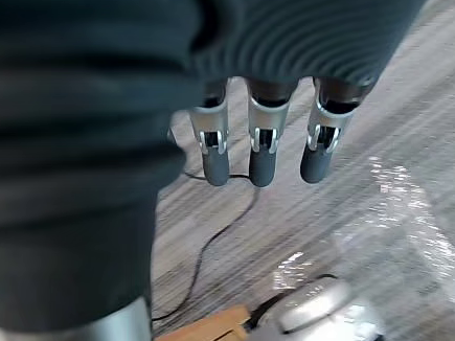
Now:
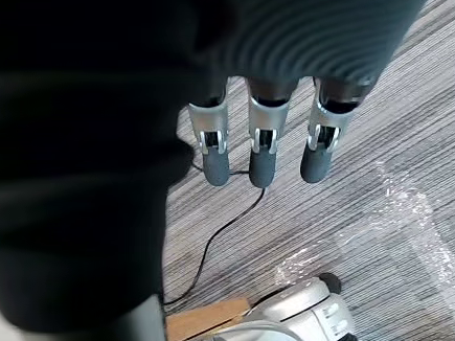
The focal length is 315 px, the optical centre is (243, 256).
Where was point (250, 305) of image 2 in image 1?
[249, 313]
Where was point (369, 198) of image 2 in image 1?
[365, 195]
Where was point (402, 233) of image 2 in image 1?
[401, 229]
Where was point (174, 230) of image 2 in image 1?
[164, 240]
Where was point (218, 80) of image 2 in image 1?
on the gripper
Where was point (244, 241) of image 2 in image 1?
[239, 245]
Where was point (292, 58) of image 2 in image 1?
on the gripper
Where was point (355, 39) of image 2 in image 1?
on the gripper
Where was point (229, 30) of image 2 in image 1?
on the gripper
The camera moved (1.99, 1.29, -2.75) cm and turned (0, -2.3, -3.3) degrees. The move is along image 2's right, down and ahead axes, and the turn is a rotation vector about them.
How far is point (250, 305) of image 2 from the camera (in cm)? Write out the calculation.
Same point in image 1: (249, 313)
Lens distortion: small
Without the rotation = (249, 313) rotated by (0, 2.3, 3.3) degrees = (258, 314)
Shift in y = 314 − 305 = 9 px, too small to triangulate
Depth by eye ≈ 78.1 cm
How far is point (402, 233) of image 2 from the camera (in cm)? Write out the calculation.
Same point in image 1: (401, 229)
Lens distortion: small
Without the rotation = (401, 229) rotated by (0, 2.3, 3.3) degrees = (418, 238)
Shift in x = 418 − 402 = 16 px
Pixels from centre = 418 − 243 = 175 px
Depth = (focal length × move right − pixels from centre × move ahead) / shift = (315 × 1.99 − 175 × (-2.75)) / 16 = (626.85 − (-481.25)) / 16 = 1108.1 / 16 = 69.3 cm
